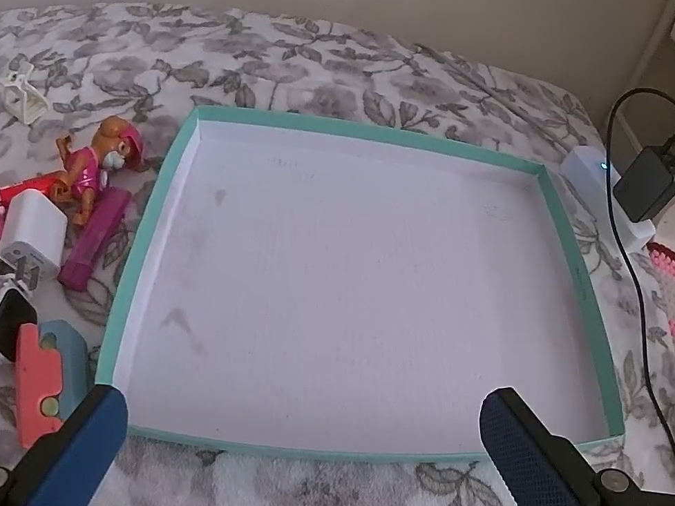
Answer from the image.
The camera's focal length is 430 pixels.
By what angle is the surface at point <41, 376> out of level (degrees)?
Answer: 2
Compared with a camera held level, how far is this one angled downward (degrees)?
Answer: 52
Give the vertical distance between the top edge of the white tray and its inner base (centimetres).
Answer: 2.1
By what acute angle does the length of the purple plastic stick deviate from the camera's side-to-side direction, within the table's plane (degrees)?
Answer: 84
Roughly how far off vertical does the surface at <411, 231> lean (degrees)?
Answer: 89
